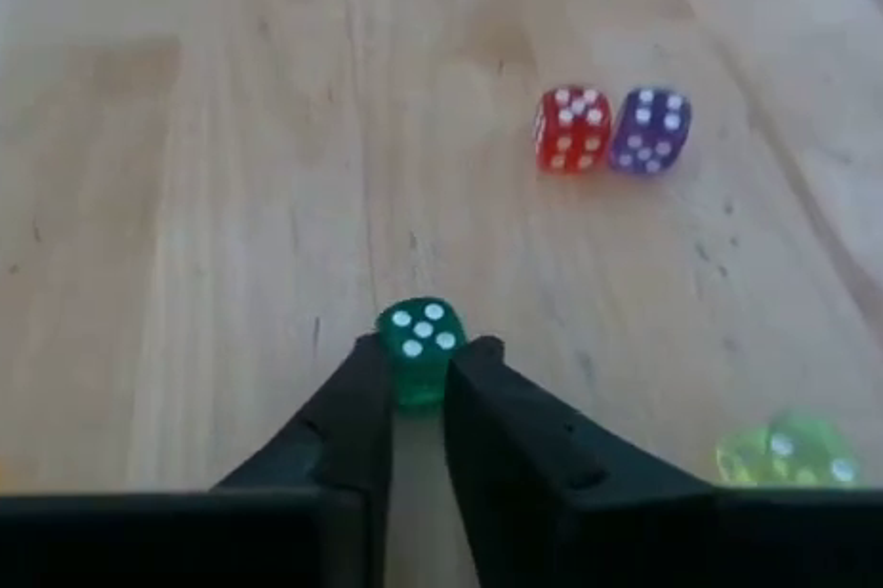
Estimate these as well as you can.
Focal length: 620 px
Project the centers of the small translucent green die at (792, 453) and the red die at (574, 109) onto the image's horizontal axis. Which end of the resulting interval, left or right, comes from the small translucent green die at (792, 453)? right
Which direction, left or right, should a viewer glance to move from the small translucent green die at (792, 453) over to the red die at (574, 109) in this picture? left
